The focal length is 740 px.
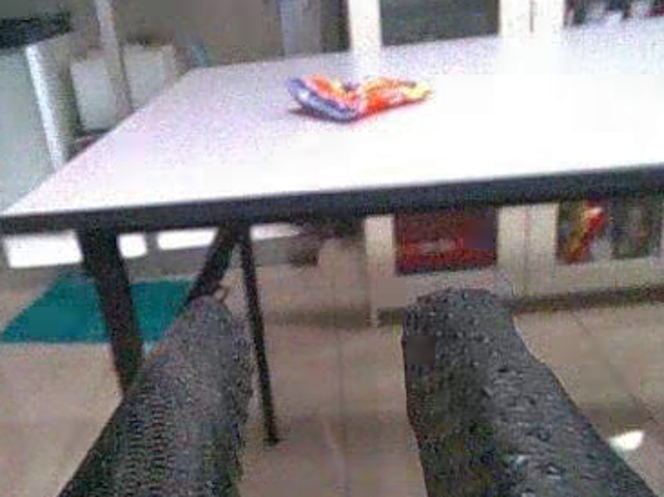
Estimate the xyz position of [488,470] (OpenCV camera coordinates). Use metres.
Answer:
(0.014, 0.020, 0.068)

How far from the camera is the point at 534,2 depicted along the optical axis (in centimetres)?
136.5

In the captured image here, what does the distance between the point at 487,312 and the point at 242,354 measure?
1.23 inches

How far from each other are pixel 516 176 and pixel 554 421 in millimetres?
465

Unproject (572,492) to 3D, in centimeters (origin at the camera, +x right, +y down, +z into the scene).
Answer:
(2.0, 2.0, 6.2)

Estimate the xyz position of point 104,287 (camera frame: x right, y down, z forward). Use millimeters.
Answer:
(-196, 34, 619)

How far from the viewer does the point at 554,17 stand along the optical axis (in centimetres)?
137.3

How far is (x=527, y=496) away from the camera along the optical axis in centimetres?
6.2

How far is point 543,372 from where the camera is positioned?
79 millimetres

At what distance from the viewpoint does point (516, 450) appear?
67mm

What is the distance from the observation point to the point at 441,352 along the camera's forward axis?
0.09m

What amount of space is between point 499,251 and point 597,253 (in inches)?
8.03

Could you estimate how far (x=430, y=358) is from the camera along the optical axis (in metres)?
0.09

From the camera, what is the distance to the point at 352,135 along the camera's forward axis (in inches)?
26.06

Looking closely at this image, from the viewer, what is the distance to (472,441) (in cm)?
7.3
